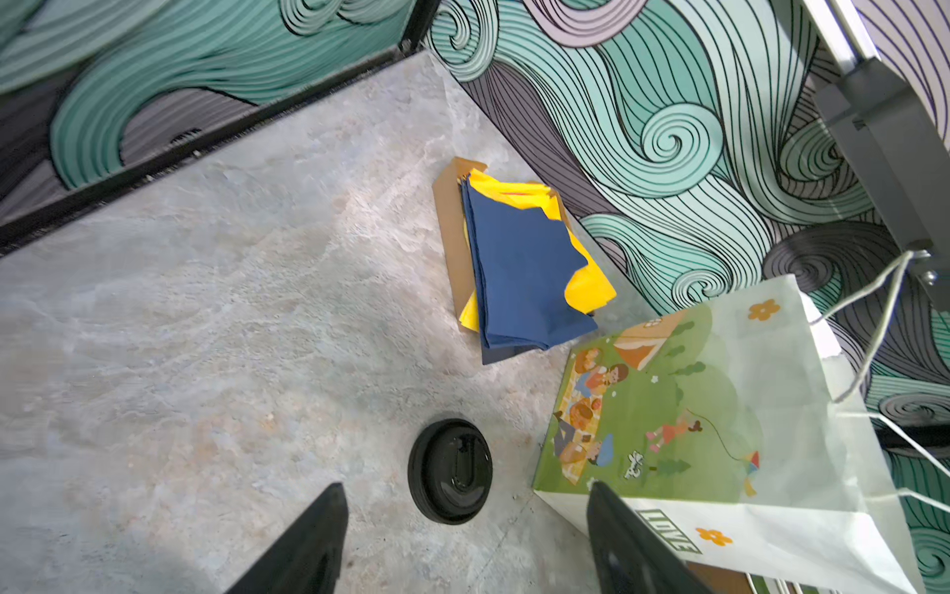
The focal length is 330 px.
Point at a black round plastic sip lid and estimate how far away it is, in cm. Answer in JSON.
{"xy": [450, 459], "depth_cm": 31.6}
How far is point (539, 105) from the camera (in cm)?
60.4
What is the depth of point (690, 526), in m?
0.287
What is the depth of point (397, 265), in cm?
39.5
